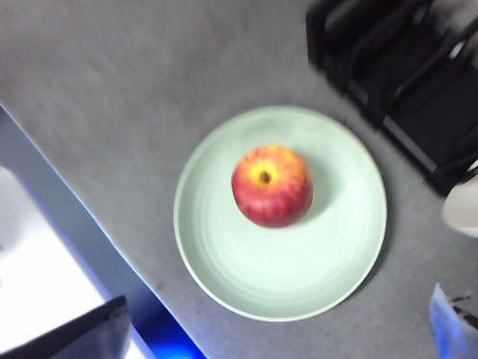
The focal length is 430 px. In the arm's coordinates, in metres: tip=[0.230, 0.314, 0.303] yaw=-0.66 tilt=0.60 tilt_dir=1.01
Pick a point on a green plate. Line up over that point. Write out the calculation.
Green plate: pixel (287, 274)
Where the gripper would land: (302, 320)
Error right in the picture ≈ -0.014 m
Error up in the picture ≈ 0.045 m
Picture right, in the arm's axes = (cos(yaw), sin(yaw)) = (cos(-0.66), sin(-0.66)) = (0.790, -0.613)
Picture up, in the arm's axes = (-sin(yaw), cos(yaw)) = (0.613, 0.790)
Move = error right * picture right + error up * picture up = -0.014 * (0.790, -0.613) + 0.045 * (0.613, 0.790) = (0.017, 0.044) m
New position = tip + move = (0.230, 0.314) + (0.017, 0.044) = (0.247, 0.358) m
Length of the move = sqrt(0.017^2 + 0.044^2) = 0.047 m
Lined up already (within 0.02 m)? 0.047 >= 0.02, so no
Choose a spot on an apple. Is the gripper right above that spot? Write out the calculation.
Apple: pixel (271, 178)
Where the gripper would land: (302, 320)
Error right in the picture ≈ -0.024 m
Error up in the picture ≈ 0.116 m
Picture right, in the arm's axes = (cos(yaw), sin(yaw)) = (cos(-0.66), sin(-0.66)) = (0.790, -0.613)
Picture up, in the arm's axes = (-sin(yaw), cos(yaw)) = (0.613, 0.790)
Move = error right * picture right + error up * picture up = -0.024 * (0.790, -0.613) + 0.116 * (0.613, 0.790) = (0.052, 0.106) m
New position = tip + move = (0.230, 0.314) + (0.052, 0.106) = (0.282, 0.420) m
Length of the move = sqrt(0.052^2 + 0.106^2) = 0.118 m
Lined up (within 0.02 m)? 0.118 >= 0.02, so no
